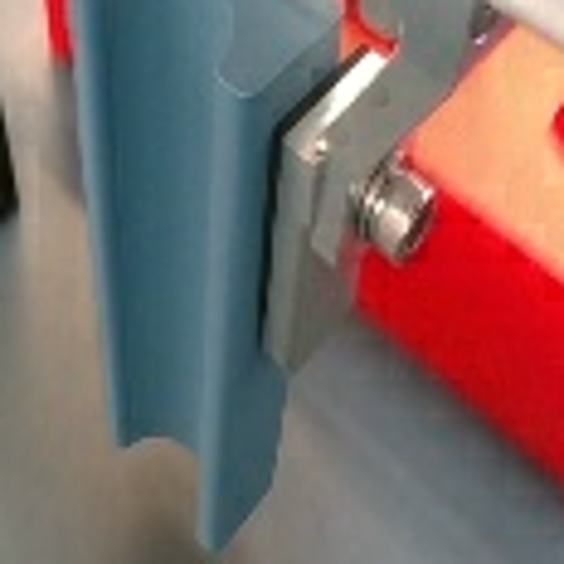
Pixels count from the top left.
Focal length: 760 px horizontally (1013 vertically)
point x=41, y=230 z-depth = 24.9 cm
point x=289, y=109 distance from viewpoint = 11.2 cm
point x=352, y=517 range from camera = 20.9 cm
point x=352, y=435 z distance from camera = 22.2 cm
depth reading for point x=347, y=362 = 23.5 cm
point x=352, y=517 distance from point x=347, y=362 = 4.0 cm
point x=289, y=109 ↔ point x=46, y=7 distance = 20.2 cm
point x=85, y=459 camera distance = 20.8 cm
